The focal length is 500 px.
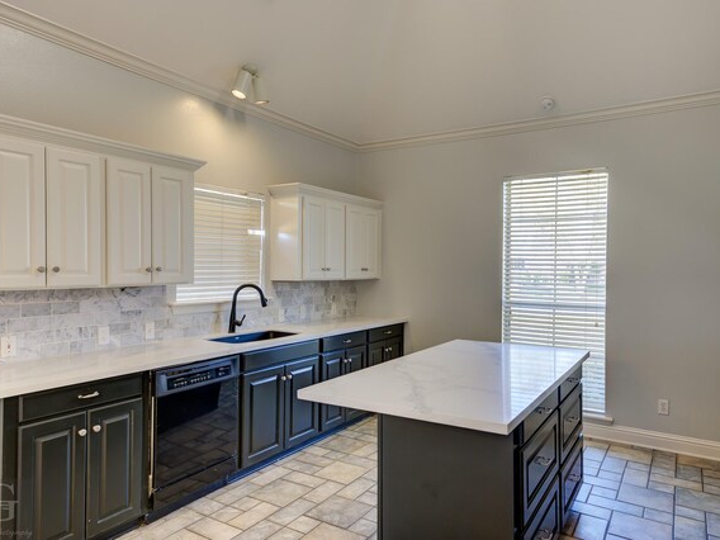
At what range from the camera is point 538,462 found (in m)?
2.11

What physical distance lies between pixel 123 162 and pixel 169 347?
3.84ft

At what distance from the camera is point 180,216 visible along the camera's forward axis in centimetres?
329

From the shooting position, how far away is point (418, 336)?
5221mm

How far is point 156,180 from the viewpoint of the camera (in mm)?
3136

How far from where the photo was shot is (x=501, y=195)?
469cm

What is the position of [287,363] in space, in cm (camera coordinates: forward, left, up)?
(373, 54, -70)

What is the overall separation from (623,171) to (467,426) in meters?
3.23

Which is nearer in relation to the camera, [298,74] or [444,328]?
[298,74]

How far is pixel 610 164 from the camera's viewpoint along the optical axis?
4.14 m

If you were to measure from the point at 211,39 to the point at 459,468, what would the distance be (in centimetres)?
313

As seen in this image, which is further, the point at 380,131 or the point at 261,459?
the point at 380,131

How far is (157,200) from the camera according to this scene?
3.15 meters

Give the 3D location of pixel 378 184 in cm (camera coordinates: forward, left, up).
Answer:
(547, -20, 94)

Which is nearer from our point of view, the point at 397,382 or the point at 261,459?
the point at 397,382

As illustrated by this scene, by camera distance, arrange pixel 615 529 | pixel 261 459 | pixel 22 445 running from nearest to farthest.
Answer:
pixel 22 445, pixel 615 529, pixel 261 459

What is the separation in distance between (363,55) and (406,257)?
2.05m

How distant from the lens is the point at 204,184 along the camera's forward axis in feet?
12.5

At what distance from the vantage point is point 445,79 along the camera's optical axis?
14.3ft

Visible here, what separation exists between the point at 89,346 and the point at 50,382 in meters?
0.79

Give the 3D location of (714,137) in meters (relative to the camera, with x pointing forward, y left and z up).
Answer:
(3.75, -2.71, 1.01)

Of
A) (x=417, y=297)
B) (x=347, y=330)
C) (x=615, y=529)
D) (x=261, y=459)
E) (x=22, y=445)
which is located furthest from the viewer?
(x=417, y=297)

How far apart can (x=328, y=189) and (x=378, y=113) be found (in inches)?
36.1
